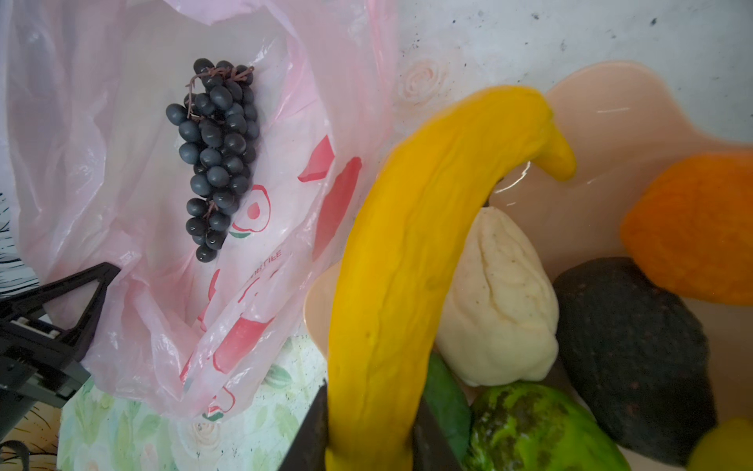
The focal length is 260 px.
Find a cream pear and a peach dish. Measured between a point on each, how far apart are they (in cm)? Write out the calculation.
Cream pear: at (497, 301), depth ≈ 12.0 cm
Peach dish: at (636, 110), depth ≈ 11.2 cm
Gap in the image plane ≈ 9.5 cm
Depth gap = 12.0 - 11.2 = 0.8 cm
Total distance = √(gap in the image plane² + depth gap²) = √(9.5² + 0.8²) = 9.5 cm
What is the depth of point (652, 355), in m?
0.11
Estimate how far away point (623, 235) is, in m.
0.11
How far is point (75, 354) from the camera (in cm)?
20.3
